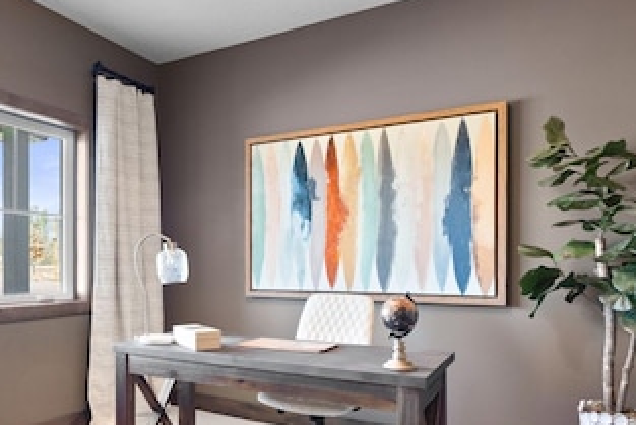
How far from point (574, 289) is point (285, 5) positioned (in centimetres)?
233

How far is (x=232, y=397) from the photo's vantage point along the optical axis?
3.86 meters

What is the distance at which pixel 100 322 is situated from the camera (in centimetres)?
344

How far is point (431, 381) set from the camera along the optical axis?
6.61 ft

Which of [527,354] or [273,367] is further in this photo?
[527,354]

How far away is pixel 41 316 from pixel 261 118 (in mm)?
2048

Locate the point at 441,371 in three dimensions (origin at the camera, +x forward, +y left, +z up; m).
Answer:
(2.17, -0.45, -0.62)

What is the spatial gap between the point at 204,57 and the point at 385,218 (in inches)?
75.9

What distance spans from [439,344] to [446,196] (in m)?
0.87

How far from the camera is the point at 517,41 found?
3393 mm

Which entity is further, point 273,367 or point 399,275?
point 399,275

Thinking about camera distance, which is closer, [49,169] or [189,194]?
[49,169]

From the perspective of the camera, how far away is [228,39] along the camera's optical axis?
13.3ft

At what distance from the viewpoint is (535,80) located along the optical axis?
11.0ft

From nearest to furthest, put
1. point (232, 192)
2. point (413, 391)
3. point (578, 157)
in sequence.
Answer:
point (413, 391), point (578, 157), point (232, 192)

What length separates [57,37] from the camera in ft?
11.1

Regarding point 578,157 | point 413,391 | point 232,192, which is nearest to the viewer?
point 413,391

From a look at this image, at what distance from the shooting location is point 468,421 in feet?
10.7

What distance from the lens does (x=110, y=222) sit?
3.59 metres

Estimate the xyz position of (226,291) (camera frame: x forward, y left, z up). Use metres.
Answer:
(3.99, 0.71, -0.60)

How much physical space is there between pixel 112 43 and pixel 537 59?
108 inches

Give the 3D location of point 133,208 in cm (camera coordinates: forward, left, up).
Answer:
(382, 137, 3)

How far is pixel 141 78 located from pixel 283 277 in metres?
1.94
